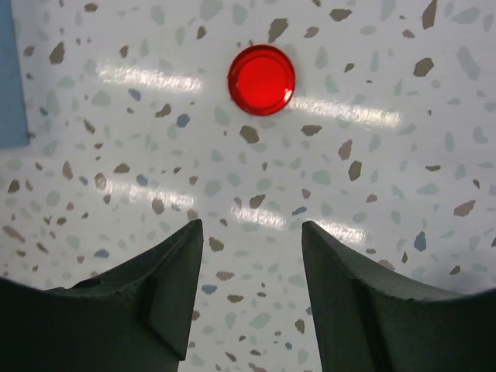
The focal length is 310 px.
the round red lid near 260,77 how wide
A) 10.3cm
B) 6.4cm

B) 6.4cm

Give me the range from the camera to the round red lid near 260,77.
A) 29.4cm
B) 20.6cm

A) 29.4cm

